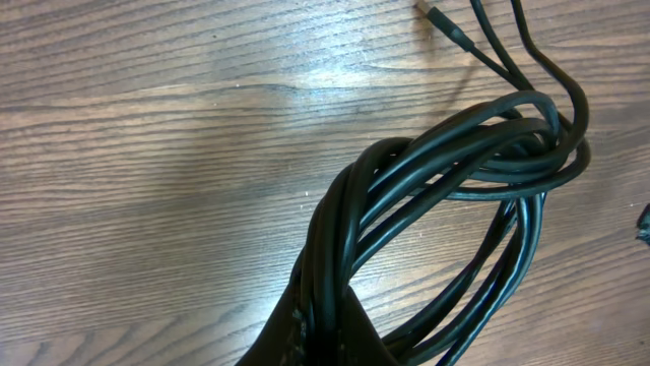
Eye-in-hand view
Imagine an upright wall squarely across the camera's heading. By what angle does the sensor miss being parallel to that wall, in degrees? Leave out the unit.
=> 74
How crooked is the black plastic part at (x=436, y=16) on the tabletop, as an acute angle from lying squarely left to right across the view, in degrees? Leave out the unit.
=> 35
